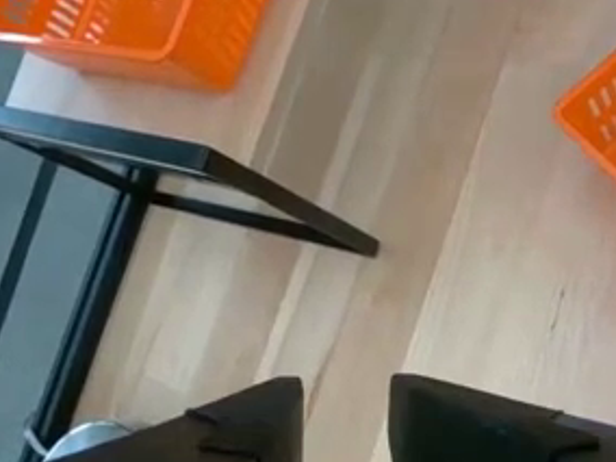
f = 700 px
Q: how far away is the point at (228, 92) from the camera in this shot
[m] Round it.
A: 0.33m
Q: how far away is the point at (44, 170) from the camera in this shot
[m] Round it.
A: 1.92m
Q: how far away is the point at (24, 224) from the camera in this shot
[m] Round it.
A: 1.89m
Q: how far away is the point at (14, 324) from the camera in this shot
[m] Round it.
A: 1.81m
Q: how far away is the point at (480, 103) from the camera in this shot
[m] Round it.
A: 0.43m
Q: how far away is the point at (376, 350) from the camera in this shot
[m] Round it.
A: 0.42m
Q: distance from camera to the point at (463, 408) in m? Round it.
A: 0.08m
